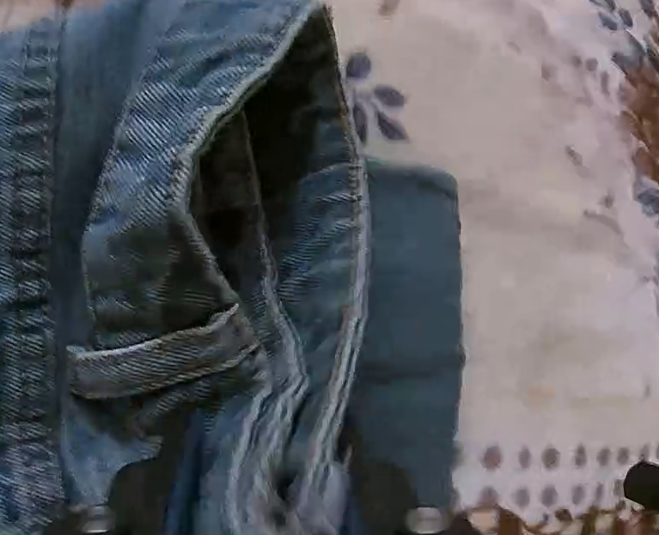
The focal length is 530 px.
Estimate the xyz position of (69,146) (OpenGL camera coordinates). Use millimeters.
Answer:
(-69, 33, -126)

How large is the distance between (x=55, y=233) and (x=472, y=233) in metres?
0.167

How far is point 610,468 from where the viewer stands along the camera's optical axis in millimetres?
224

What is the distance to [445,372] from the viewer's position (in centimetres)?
20.0

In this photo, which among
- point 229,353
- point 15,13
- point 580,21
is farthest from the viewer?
point 580,21

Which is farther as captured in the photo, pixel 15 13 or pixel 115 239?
pixel 15 13

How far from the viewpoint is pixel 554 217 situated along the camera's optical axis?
246 mm

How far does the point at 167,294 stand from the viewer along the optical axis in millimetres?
119

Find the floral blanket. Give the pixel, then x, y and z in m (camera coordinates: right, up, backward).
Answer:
(552,232), at (0.110, 0.018, -0.243)

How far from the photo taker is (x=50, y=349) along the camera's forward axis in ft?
0.413

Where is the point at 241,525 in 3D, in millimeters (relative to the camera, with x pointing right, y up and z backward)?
(-17, -54, -100)

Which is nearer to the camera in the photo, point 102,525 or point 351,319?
point 102,525

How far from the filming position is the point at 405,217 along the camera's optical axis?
20.9cm

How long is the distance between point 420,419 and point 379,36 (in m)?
0.175

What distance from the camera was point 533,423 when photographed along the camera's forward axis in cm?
21.3

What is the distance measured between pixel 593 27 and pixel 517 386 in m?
0.263

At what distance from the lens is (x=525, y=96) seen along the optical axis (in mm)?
262

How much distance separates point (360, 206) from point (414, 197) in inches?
3.03
